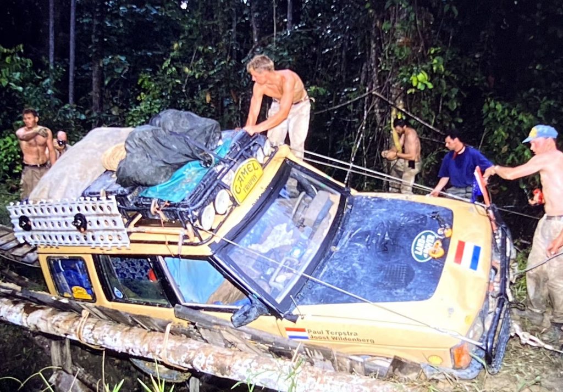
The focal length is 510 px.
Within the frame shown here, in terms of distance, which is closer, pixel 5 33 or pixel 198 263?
pixel 198 263

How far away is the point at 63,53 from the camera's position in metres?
15.3

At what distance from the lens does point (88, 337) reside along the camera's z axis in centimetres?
440

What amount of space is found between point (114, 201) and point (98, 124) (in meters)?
10.5

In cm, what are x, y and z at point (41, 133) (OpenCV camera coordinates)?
(-349, -91, 734)

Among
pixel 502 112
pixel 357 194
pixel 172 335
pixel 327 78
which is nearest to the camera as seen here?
pixel 172 335

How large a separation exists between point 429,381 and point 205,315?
157 cm

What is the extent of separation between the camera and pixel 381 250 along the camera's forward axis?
3857 mm

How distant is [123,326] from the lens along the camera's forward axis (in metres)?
4.29

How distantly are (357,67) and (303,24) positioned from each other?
149 cm

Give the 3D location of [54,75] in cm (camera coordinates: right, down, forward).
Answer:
(-572, -304, 1273)

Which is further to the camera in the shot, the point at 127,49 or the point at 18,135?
the point at 127,49

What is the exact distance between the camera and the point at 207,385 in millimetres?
4910

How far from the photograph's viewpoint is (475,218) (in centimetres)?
413

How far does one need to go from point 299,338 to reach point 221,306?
2.09ft

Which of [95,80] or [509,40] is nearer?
[509,40]

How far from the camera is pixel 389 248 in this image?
386 centimetres

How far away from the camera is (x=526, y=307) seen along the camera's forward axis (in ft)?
13.7

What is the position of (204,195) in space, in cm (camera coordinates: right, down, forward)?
(-55, 0, 360)

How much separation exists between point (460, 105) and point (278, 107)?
3.85m

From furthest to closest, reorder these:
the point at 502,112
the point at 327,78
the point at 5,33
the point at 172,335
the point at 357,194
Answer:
the point at 5,33 > the point at 327,78 > the point at 502,112 > the point at 357,194 > the point at 172,335

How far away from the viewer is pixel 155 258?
386 cm

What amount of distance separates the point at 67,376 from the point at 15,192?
674 cm
